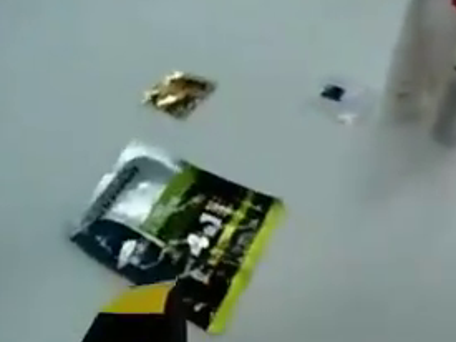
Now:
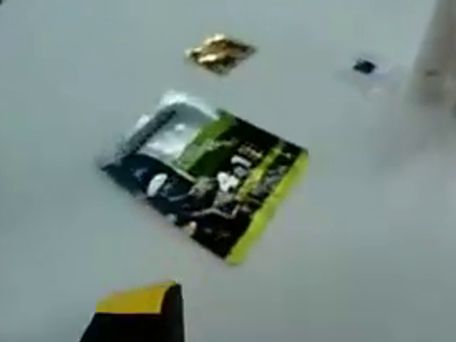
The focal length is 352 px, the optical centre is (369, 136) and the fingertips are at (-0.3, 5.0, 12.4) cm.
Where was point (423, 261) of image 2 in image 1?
[414, 305]
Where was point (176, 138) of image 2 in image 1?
[140, 199]
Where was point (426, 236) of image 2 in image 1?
[415, 278]
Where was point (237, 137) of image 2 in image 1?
[203, 192]
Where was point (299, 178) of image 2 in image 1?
[274, 232]
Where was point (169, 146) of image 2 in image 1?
[134, 209]
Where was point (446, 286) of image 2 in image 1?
[440, 328]
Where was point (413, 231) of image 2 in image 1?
[401, 274]
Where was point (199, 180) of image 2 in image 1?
[169, 244]
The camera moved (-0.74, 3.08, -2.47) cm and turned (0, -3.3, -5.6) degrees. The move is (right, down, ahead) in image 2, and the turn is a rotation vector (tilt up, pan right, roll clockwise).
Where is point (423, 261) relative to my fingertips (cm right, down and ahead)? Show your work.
Match in image 1: (414, 305)
Lens distortion: too large to triangulate
Depth by eye: about 25.2 cm
Right of the camera: about 4.1 cm
Down from the camera: about 9.4 cm
From the fingertips = (right, down, depth) - fingertips = (4.1, 9.4, 25.2) - (-0.3, 5.0, 12.4) = (4.4, 4.4, 12.8) cm
Would the fingertips close on that exact spot? no
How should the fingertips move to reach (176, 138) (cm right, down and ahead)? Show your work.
Match in image 1: (140, 199)
Lens distortion: too large to triangulate
Depth by eye: about 27.7 cm
Right of the camera: about -17.0 cm
Down from the camera: about 0.2 cm
From the fingertips = (right, down, depth) - fingertips = (-17.0, 0.2, 27.7) - (-0.3, 5.0, 12.4) = (-16.7, -4.8, 15.3) cm
Would the fingertips close on that exact spot? no
